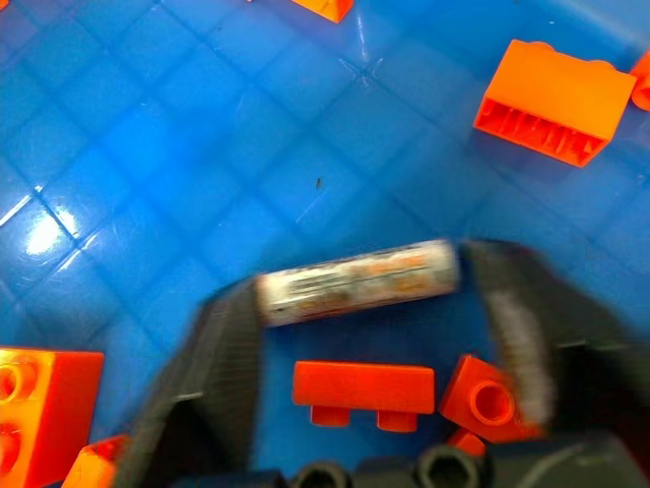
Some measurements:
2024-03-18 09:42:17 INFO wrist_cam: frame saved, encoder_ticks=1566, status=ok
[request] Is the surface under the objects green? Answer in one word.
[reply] No
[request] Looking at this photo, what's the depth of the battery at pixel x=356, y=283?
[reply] 103 millimetres
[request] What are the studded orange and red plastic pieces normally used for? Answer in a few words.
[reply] Building toy structures
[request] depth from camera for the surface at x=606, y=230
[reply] 110 millimetres
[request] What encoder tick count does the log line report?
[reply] The log line reports 1566 encoder ticks.
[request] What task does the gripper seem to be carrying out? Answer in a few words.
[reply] Picking up a battery
